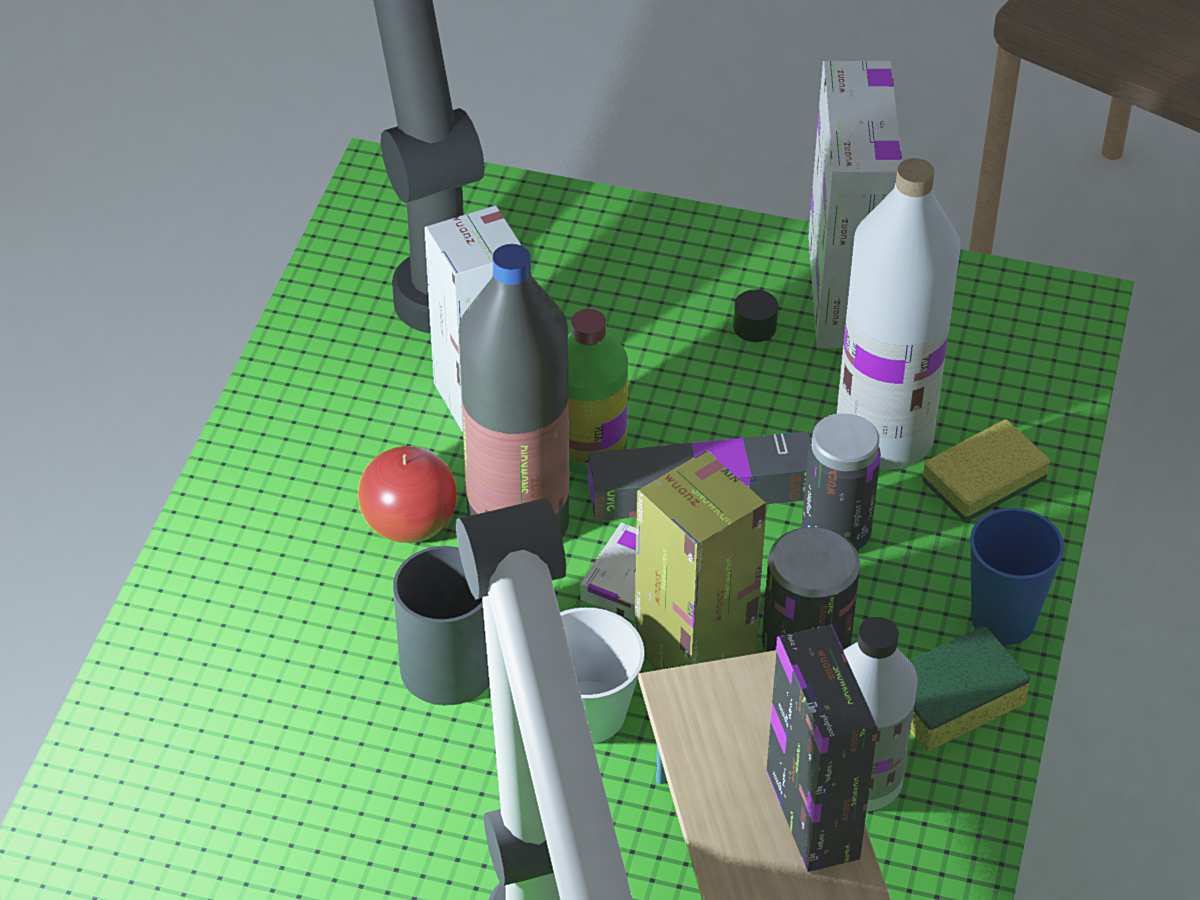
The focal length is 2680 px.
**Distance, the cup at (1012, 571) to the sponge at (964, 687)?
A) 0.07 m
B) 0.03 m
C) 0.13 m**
C)

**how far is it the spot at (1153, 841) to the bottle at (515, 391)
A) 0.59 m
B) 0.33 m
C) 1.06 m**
C)

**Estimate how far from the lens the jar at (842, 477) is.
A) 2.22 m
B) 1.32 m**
A)

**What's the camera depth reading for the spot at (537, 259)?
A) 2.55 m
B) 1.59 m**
A)

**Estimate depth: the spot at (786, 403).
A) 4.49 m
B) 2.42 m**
B)

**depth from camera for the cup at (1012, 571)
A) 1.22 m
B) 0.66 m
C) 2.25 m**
C)

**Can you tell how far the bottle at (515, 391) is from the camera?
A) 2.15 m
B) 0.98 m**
A)

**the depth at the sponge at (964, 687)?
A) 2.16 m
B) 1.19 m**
A)

